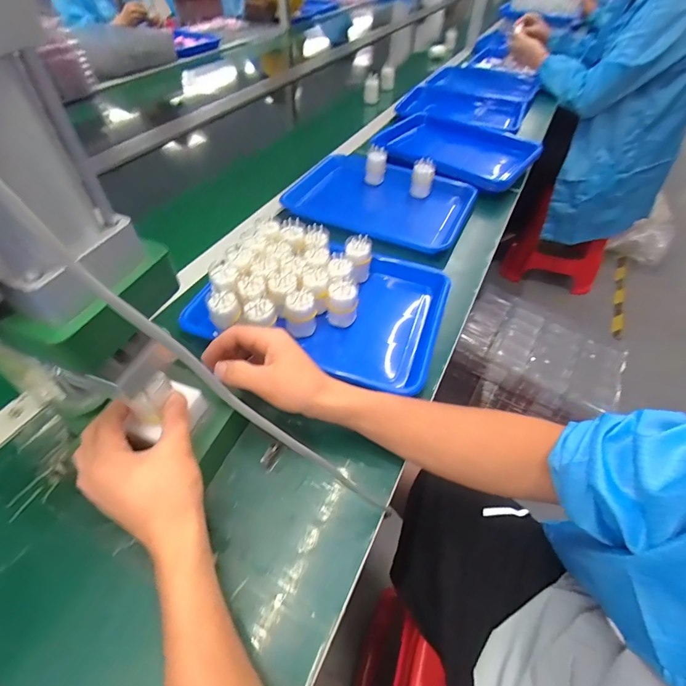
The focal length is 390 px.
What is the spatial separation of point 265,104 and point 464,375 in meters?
1.99

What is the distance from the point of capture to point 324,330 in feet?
1.82

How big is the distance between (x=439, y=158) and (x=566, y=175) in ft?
2.18

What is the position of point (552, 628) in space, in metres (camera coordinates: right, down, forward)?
(0.223, 0.303, 0.411)

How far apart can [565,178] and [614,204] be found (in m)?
0.21

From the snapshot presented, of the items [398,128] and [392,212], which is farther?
[398,128]

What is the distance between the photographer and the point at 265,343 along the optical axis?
0.39 meters

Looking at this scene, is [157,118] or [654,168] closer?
[654,168]

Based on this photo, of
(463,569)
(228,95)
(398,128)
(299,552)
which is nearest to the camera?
(299,552)

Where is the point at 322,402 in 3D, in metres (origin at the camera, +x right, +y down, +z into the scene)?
(-0.020, 0.058, 0.379)

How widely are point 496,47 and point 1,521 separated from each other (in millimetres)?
1926

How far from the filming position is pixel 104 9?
66.86 inches

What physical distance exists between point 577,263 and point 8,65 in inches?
81.51

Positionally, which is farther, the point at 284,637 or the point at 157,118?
the point at 157,118

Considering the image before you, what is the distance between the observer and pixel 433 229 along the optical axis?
816 millimetres

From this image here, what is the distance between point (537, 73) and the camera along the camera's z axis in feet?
4.15

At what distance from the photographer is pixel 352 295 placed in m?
0.50

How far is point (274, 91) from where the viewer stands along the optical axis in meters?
2.15

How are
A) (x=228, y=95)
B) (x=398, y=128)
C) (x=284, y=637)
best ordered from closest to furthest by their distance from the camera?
1. (x=284, y=637)
2. (x=398, y=128)
3. (x=228, y=95)

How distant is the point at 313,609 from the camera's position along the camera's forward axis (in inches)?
13.01

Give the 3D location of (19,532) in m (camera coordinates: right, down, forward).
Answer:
(-0.304, 0.178, 0.364)

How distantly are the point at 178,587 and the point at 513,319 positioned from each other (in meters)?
1.06

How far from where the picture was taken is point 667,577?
0.26m
